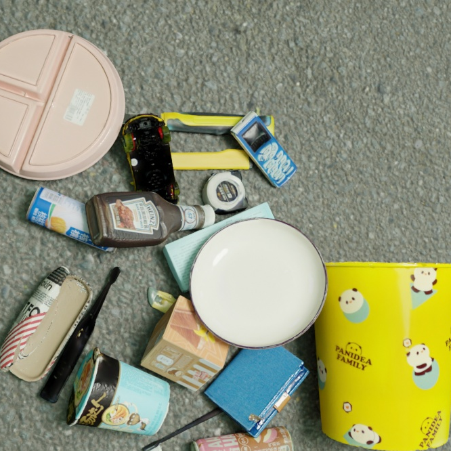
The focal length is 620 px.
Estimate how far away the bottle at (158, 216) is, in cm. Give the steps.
Edge pixels: (86, 221), (215, 215)
Real span ≈ 18.7 cm
Apparent span = √((215 − 86)² + (221 − 215)²) = 129 px
Depth = focal length × real span ÷ apparent span = 620 × 18.7 ÷ 129 = 89.9 cm
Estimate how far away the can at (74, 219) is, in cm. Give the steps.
Edge pixels: (27, 213), (114, 248)
Real span ≈ 13.6 cm
Apparent span = √((114 − 27)² + (248 − 213)²) = 94 px
Depth = focal length × real span ÷ apparent span = 620 × 13.6 ÷ 94 = 89.7 cm
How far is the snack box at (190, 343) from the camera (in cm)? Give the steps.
Edge pixels: (189, 299), (153, 372)
Real span ≈ 11.6 cm
Apparent span = √((189 − 153)² + (372 − 299)²) = 81 px
Depth = focal length × real span ÷ apparent span = 620 × 11.6 ÷ 81 = 88.8 cm
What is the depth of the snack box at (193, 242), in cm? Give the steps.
Edge pixels: (168, 264), (274, 217)
Real span ≈ 17.6 cm
Apparent span = √((274 − 168)² + (264 − 217)²) = 116 px
Depth = focal length × real span ÷ apparent span = 620 × 17.6 ÷ 116 = 94.1 cm
